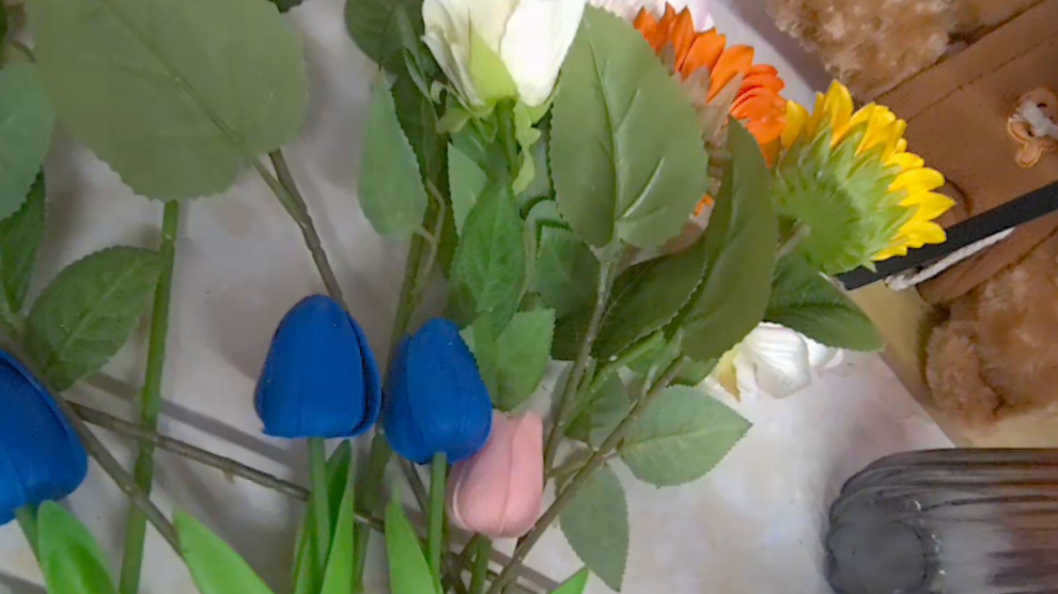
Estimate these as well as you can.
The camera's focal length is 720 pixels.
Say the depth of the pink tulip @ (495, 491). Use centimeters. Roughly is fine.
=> Roughly 24 centimeters
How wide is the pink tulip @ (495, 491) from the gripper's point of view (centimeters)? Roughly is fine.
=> Roughly 3 centimeters
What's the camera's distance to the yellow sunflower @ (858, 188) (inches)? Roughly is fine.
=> Roughly 12 inches
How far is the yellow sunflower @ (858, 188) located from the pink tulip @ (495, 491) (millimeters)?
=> Roughly 206 millimeters
